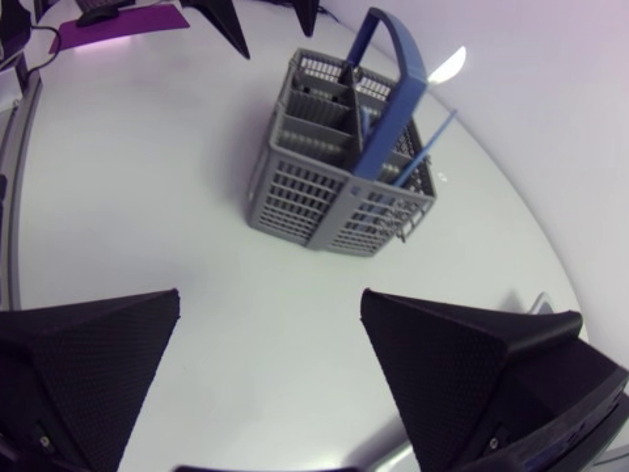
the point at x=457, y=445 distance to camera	2.0 inches.
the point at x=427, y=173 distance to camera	10.2 inches.
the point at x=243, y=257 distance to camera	11.3 inches.
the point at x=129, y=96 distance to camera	13.9 inches.
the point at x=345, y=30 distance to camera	31.5 inches.
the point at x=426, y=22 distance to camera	24.4 inches.
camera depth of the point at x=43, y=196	9.2 inches.
